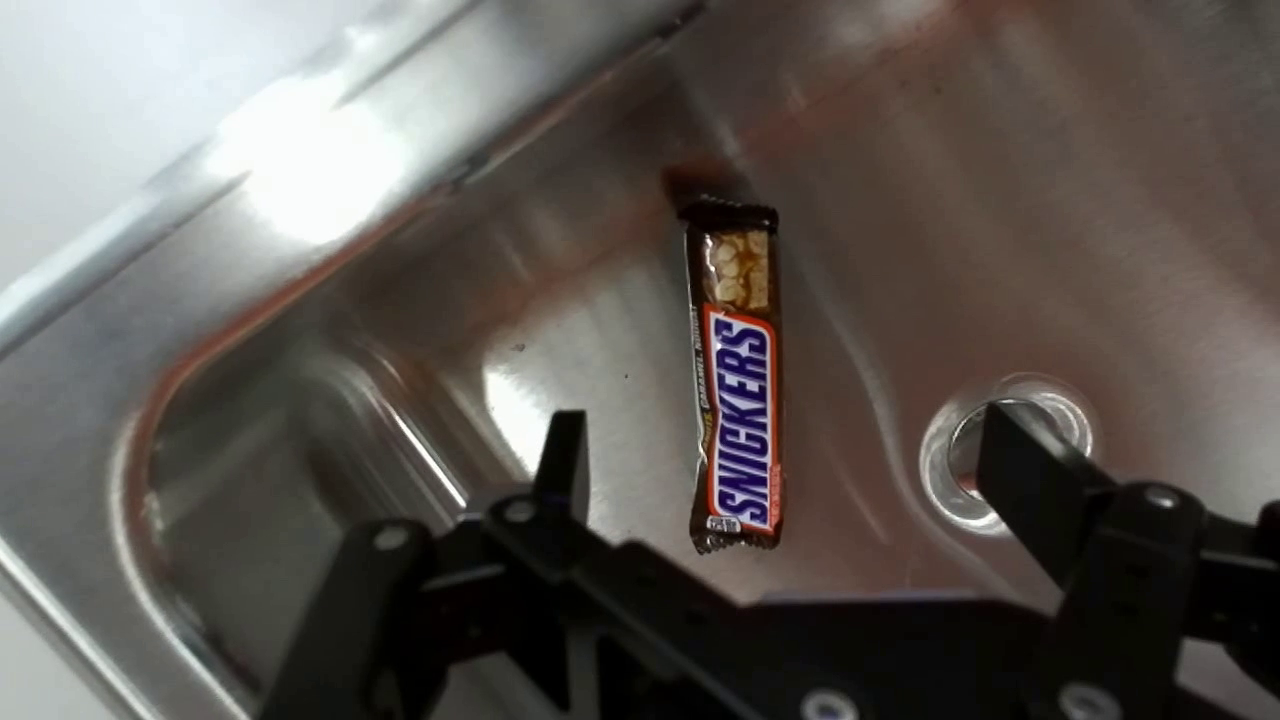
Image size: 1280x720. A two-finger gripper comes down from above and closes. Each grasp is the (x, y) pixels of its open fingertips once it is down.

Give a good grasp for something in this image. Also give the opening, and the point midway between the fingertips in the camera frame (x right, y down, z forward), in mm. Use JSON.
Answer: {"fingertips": [[665, 378], [806, 373]], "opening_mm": 52, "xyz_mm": [33, 9, 270]}

